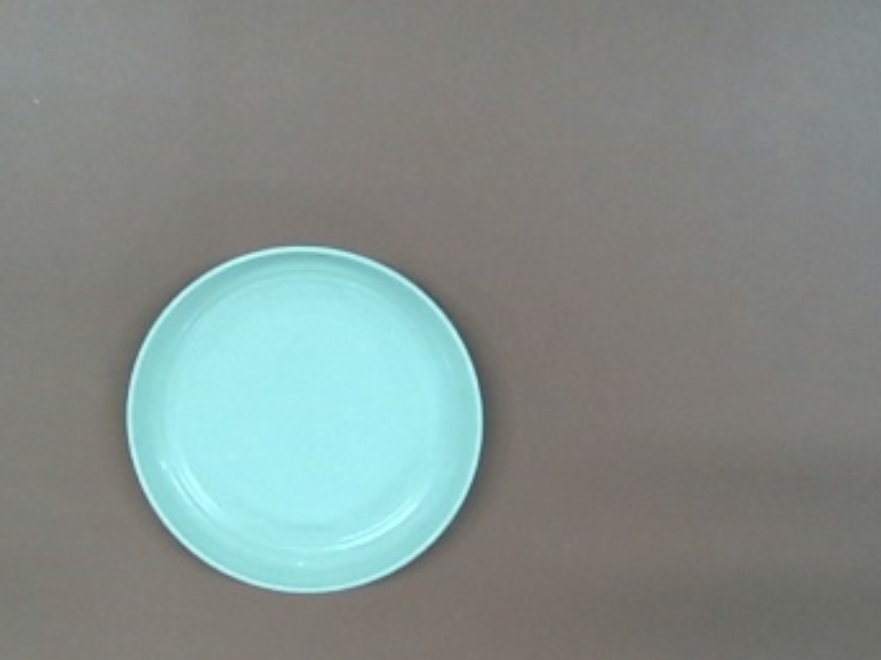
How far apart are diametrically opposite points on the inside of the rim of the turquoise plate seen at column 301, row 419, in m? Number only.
0.187
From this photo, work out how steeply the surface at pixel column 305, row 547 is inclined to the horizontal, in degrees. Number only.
24
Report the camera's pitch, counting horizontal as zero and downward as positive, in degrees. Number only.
83
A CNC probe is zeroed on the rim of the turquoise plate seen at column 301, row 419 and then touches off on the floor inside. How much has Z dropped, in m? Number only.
0.018
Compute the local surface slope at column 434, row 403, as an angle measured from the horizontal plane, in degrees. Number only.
20
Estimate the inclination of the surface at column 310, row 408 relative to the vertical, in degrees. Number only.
89
